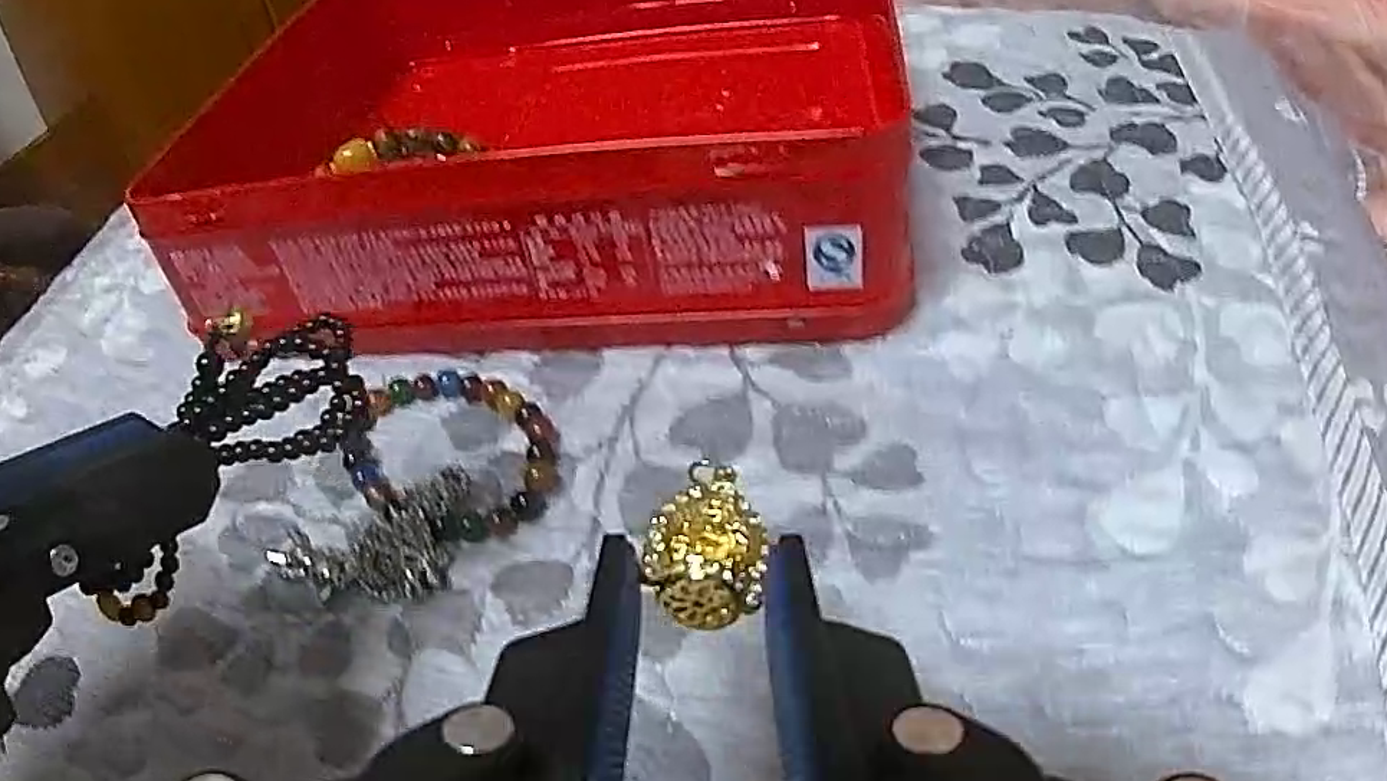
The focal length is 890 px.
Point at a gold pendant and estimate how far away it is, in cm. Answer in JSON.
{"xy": [703, 548], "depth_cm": 12.7}
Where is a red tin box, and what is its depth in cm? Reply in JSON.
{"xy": [585, 258], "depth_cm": 23.7}
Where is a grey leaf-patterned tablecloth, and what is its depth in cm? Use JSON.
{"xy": [1131, 445], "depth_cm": 20.9}
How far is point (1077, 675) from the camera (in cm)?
16.8
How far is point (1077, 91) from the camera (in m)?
0.340
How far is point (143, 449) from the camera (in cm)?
13.5
